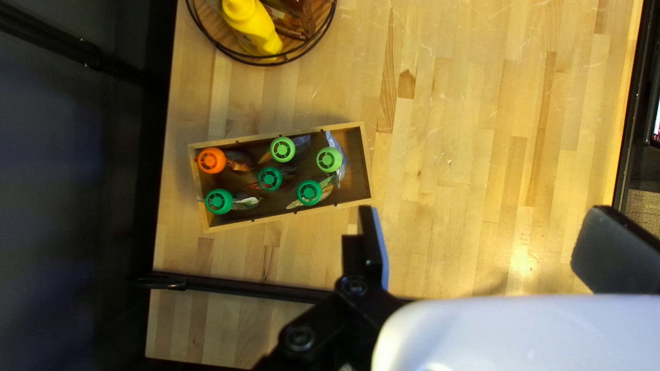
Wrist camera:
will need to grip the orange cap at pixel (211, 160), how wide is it About 3.5 cm
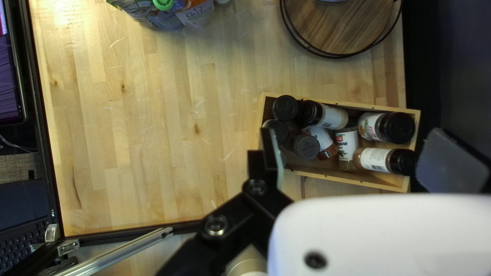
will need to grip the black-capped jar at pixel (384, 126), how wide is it About 5.2 cm
